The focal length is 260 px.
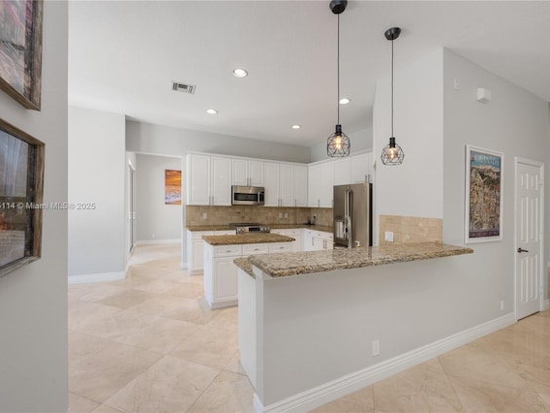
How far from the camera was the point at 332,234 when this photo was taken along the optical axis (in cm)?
488

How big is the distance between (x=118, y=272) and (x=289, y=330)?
164 inches

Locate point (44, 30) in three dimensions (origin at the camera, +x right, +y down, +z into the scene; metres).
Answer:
(-1.01, -0.77, 1.15)

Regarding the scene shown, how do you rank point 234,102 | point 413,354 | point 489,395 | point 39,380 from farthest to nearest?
1. point 234,102
2. point 413,354
3. point 489,395
4. point 39,380

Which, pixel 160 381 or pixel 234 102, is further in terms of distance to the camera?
pixel 234 102

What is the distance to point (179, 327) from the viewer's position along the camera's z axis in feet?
9.77

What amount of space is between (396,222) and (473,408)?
5.35ft

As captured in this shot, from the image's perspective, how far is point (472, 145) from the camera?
2.61 meters

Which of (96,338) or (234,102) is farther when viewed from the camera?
(234,102)

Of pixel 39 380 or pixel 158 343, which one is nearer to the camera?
pixel 39 380

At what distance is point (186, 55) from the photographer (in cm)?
270

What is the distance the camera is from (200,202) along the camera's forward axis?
17.5ft

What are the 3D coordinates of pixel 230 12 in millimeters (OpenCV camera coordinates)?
(-348, -1549, 2068)

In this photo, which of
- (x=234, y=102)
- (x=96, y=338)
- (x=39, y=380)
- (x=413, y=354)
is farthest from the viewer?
(x=234, y=102)

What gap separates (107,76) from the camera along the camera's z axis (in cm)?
320

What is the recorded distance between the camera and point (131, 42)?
2483mm

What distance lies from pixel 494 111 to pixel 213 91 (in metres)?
3.43

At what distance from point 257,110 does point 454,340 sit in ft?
13.1

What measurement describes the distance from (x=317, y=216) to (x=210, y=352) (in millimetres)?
4532

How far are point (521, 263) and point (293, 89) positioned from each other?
11.8ft

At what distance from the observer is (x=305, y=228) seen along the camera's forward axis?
5.86 metres

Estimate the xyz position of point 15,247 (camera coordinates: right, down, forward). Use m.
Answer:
(-0.92, 0.15, 0.94)

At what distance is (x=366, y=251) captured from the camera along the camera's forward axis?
202 centimetres
